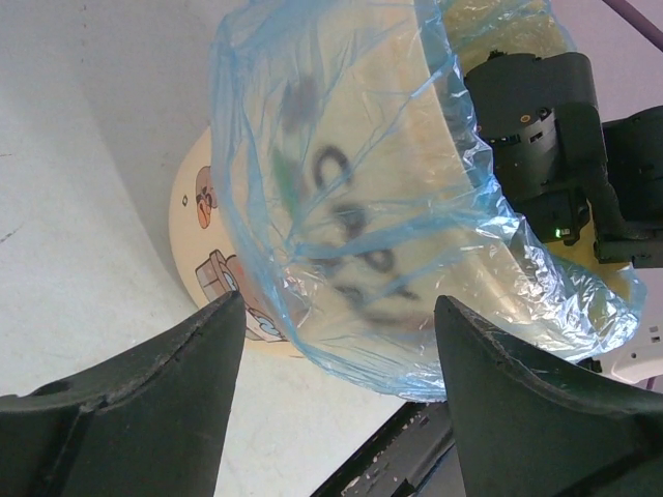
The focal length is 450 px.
Relative to the camera, is the point at (119, 402) nearer than the point at (173, 80)? Answer yes or no.
yes
distance camera the point at (160, 70)
(Unit: m) Round it. Reply in plain English.
Around 0.37 meters.
Which of the point at (598, 310) or the point at (58, 224) is the shorter distance from the camera? Reply in plain English.
The point at (598, 310) is nearer the lens.
How much distance separates the camera from the point at (49, 345), in m? Round it. Reply in plain English.
That's 0.27 meters.
What's the range from the camera to the point at (531, 149), in m? Round it. Reply in plain English.
That's 0.20 meters.
